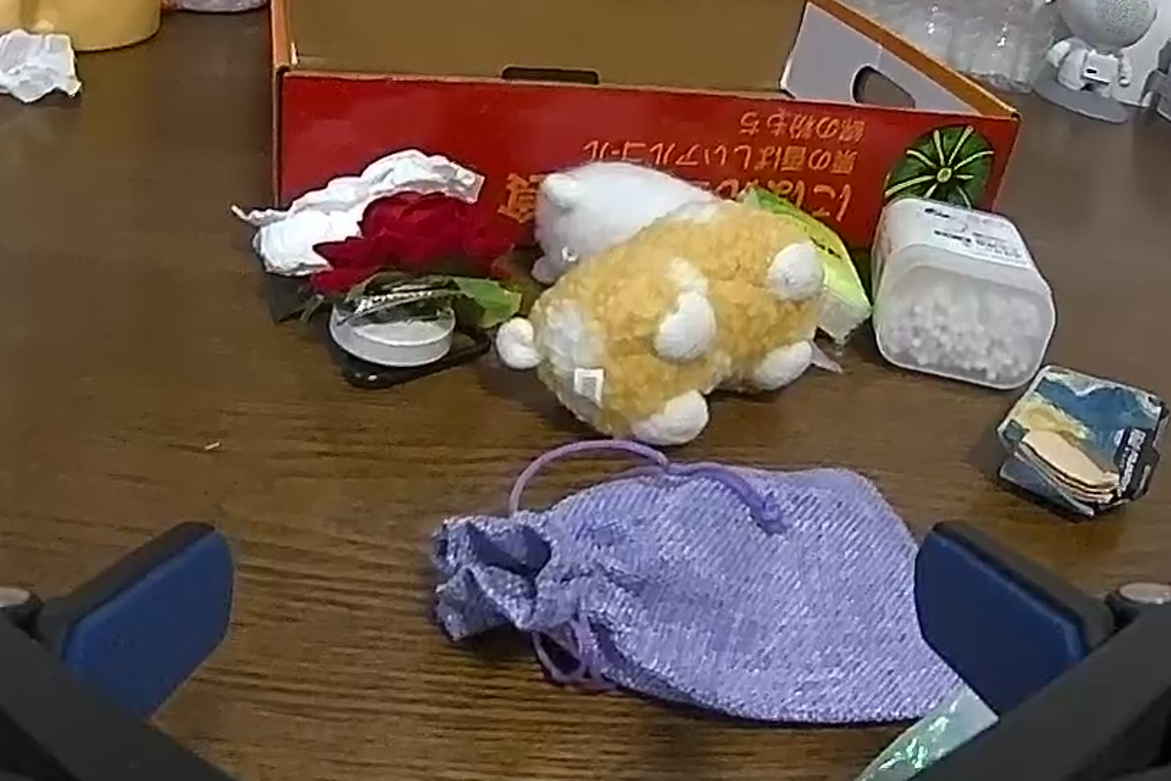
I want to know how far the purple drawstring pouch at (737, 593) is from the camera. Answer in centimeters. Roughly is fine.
26 cm
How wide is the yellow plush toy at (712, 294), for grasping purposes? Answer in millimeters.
54 mm
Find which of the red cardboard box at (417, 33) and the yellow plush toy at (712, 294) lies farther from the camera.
the red cardboard box
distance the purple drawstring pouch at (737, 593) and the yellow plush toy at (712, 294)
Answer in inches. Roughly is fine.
4 in
